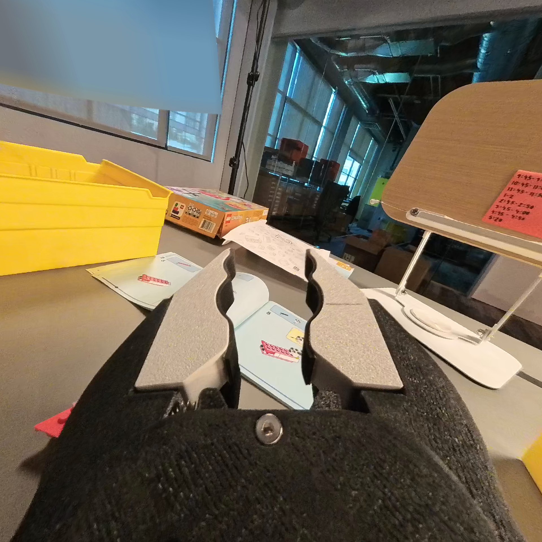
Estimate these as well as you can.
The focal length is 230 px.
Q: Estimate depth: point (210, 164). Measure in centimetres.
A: About 341.5 centimetres.
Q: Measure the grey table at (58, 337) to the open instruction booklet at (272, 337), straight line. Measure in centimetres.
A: About 18.6 centimetres.
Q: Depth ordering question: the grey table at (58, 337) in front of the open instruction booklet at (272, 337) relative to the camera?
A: Yes.
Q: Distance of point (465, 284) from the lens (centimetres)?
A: About 346.4 centimetres.
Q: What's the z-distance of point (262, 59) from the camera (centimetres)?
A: About 290.3 centimetres.
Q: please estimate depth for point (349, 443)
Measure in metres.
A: About 0.048 metres.
